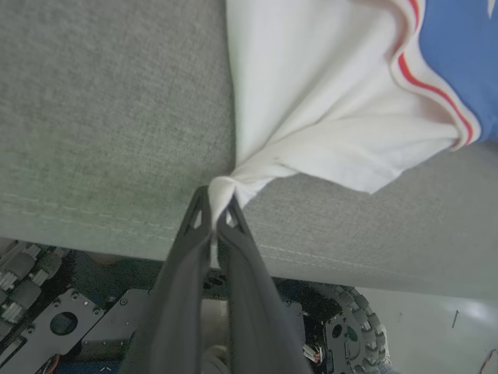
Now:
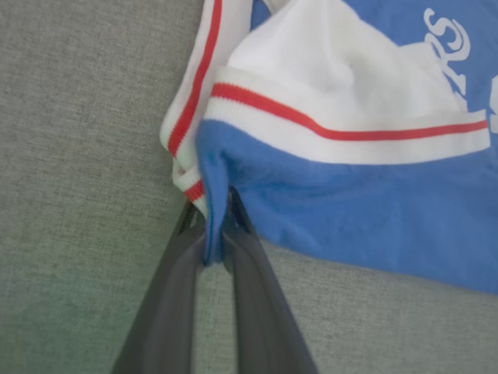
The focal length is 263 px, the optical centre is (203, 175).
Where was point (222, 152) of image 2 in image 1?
moved
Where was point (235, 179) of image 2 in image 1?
moved
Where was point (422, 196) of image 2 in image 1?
out of view
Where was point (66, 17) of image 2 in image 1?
out of view
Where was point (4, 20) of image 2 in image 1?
out of view
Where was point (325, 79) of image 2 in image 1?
out of view
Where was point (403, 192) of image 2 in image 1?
out of view
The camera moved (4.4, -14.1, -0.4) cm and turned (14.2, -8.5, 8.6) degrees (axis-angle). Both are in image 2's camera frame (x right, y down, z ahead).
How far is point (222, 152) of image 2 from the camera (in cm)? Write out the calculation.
Match in image 1: it moved, so can't triangulate
Estimated depth: about 8.7 cm
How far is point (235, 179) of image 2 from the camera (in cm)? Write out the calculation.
Match in image 1: it moved, so can't triangulate
Estimated depth: about 9.8 cm
